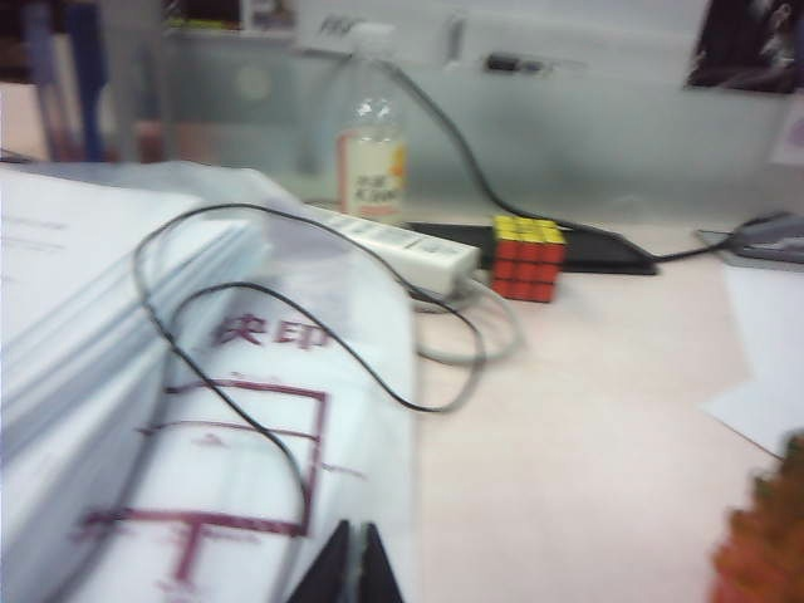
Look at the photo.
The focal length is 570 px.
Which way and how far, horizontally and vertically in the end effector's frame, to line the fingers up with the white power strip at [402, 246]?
Move the gripper 3 mm to the left and 112 mm down.
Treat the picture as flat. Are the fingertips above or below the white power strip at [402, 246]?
The fingertips appear below the white power strip at [402, 246] in the picture.
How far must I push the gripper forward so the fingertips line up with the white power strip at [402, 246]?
Still 379 mm.
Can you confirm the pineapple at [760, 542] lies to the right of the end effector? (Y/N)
Y
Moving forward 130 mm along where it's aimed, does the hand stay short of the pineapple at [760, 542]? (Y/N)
N
